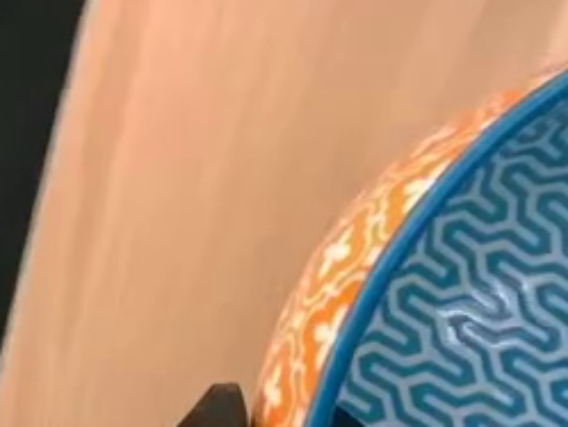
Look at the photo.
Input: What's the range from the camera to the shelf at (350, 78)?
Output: The camera is 19.7 cm from the shelf at (350, 78).
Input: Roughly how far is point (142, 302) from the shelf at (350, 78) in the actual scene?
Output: The distance is about 8.1 cm.
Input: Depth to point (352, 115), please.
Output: 19.7 cm from the camera.
